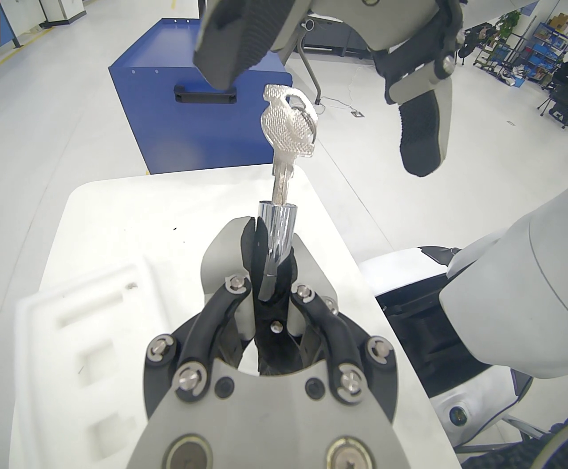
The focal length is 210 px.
The blue box located at (x=177, y=111) and the white foam tray located at (x=88, y=319): which of them is farther from the lens?
a) the white foam tray
b) the blue box
Answer:
b
The key located at (x=287, y=125) and the surface at (x=384, y=216): which of them is farther from the lens?
a) the surface at (x=384, y=216)
b) the key located at (x=287, y=125)
Answer:
a
The lock located at (x=280, y=226) and the surface at (x=367, y=211): which of them is farther from the lens?
a) the lock located at (x=280, y=226)
b) the surface at (x=367, y=211)
Answer:
b
The surface at (x=100, y=441) and the surface at (x=313, y=210): which of them is farther from the lens?
a) the surface at (x=100, y=441)
b) the surface at (x=313, y=210)
Answer:
b
The surface at (x=301, y=302) and the surface at (x=456, y=190): which of them is farther from the lens?
a) the surface at (x=301, y=302)
b) the surface at (x=456, y=190)
Answer:
b
Say the depth of the surface at (x=212, y=356).
a) 2.6 inches
b) 1.0 inches
c) 4.2 inches
d) 1.6 inches
Answer:
a
Based on this photo, what's the distance between the blue box located at (x=177, y=111) and the surface at (x=100, y=441)?
a) 24.6 inches
b) 13.0 inches
c) 46.4 inches
Answer:
a
